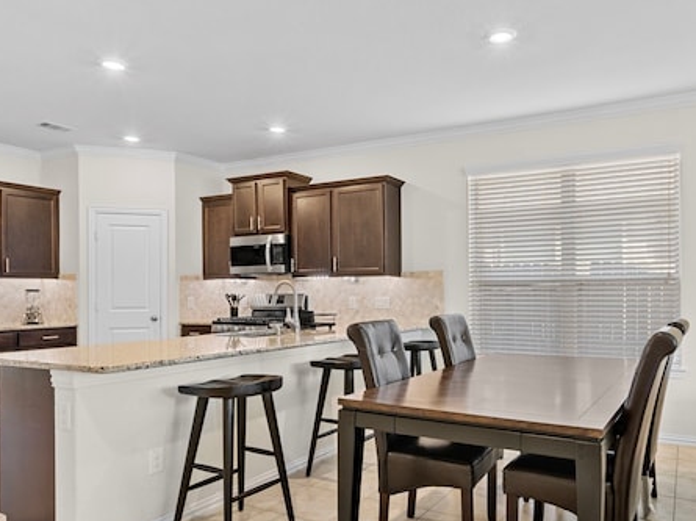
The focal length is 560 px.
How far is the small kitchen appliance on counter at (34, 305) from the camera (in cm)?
580.5
